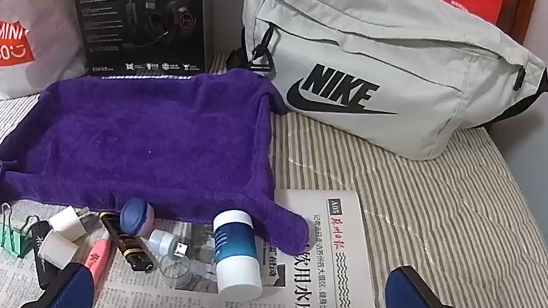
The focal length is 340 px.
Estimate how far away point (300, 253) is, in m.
0.305
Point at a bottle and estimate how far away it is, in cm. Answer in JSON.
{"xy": [236, 255], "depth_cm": 27.3}
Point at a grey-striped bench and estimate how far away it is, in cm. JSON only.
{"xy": [456, 235], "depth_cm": 32.1}
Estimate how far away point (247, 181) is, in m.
0.373
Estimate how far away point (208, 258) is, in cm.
31.0
